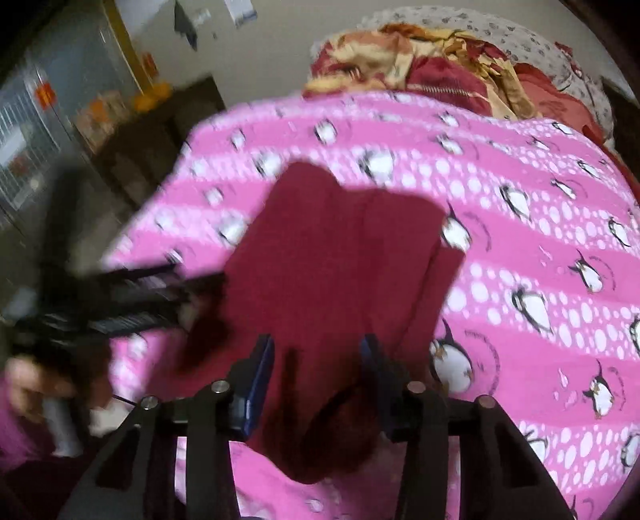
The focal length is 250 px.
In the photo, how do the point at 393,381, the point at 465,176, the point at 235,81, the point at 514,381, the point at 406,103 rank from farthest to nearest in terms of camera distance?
the point at 235,81
the point at 406,103
the point at 465,176
the point at 514,381
the point at 393,381

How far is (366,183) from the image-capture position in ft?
0.949

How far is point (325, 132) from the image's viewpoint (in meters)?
0.339

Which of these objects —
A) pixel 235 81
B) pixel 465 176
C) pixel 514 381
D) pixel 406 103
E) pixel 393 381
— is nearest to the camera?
pixel 393 381

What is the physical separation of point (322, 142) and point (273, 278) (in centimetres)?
26.6

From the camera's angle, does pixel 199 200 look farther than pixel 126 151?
No

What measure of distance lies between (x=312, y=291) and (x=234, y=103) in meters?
1.895

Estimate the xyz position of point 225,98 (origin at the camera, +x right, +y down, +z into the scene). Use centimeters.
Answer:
(-67.5, -132.9, 140.0)

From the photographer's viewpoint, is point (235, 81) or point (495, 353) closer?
point (495, 353)

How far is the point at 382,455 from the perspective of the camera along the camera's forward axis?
13.5cm

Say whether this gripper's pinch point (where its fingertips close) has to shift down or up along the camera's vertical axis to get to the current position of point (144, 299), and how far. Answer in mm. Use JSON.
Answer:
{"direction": "up", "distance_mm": 24}

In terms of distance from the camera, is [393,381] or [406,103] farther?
[406,103]

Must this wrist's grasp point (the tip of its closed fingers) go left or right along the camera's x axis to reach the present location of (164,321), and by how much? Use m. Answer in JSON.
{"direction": "left", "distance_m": 0.085}

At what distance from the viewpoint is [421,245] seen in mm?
160

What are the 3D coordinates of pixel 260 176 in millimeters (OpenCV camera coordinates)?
(-94, -168, 384)

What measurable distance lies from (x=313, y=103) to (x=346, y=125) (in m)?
0.177

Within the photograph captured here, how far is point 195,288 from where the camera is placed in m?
0.148

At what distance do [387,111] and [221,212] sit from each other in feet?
1.109

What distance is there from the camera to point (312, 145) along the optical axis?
350mm

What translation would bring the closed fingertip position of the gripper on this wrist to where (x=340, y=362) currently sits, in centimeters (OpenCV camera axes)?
(1.3, 1.4, 0.6)

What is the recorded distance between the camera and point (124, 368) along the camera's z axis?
0.799 ft

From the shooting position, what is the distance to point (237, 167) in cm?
41.0

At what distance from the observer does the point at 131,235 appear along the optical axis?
1.316 feet

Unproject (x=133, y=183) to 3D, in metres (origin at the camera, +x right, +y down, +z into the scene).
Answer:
(-1.608, -0.810, 1.609)

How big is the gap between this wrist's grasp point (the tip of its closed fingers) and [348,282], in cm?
5.0

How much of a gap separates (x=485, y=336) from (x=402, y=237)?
0.344 ft

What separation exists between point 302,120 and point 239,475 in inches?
18.92
